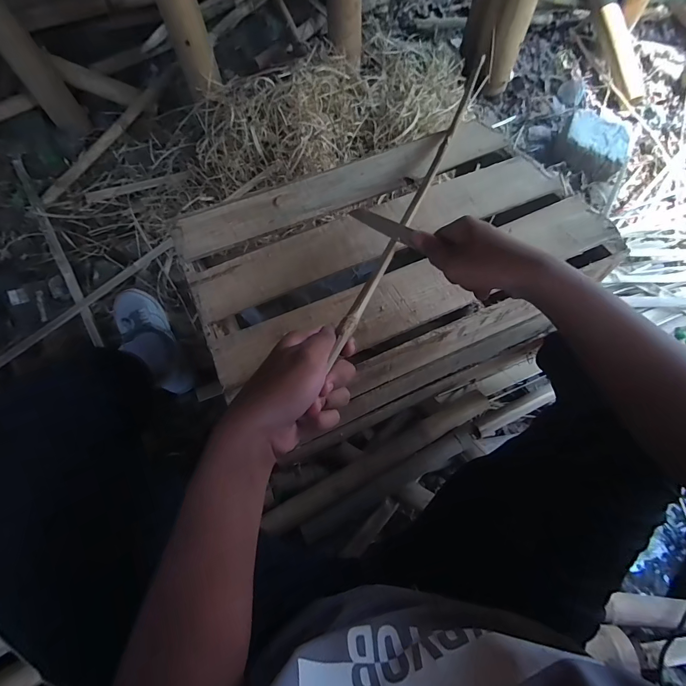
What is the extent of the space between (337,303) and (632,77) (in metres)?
1.609

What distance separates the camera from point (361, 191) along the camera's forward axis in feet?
1.894

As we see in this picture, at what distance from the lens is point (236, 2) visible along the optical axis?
3.971ft

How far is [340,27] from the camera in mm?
1016

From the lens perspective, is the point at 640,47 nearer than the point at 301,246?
No

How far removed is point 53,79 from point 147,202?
0.465m

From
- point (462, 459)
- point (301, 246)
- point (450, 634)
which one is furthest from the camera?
point (462, 459)

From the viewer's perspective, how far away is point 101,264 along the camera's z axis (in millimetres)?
939

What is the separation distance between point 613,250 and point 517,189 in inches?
6.66

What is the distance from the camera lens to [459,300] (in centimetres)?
47.5

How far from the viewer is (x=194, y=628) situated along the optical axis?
0.843 ft

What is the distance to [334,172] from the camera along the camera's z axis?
23.51 inches

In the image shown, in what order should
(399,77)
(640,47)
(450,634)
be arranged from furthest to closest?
1. (640,47)
2. (399,77)
3. (450,634)

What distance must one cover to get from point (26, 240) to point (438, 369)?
117.2 cm

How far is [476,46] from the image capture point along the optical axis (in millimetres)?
1202

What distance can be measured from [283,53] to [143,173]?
69.2 cm

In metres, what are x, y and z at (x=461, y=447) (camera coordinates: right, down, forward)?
(0.227, 0.201, 0.674)

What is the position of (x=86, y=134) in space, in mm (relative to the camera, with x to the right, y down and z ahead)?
(-843, -686, 1154)

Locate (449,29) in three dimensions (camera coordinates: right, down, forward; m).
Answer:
(0.430, -1.269, 1.419)

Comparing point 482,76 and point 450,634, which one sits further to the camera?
point 482,76

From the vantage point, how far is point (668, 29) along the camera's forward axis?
1463mm

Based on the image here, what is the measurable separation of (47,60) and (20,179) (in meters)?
0.352

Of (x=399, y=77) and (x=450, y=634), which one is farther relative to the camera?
(x=399, y=77)
